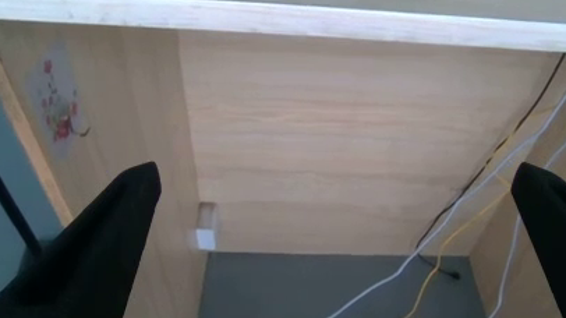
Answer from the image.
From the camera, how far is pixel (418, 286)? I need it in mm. 1192 millimetres
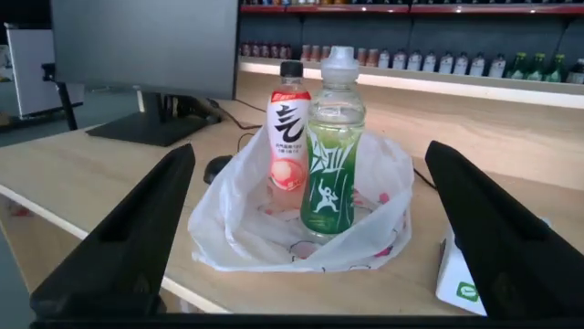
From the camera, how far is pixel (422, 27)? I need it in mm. 1842 millimetres
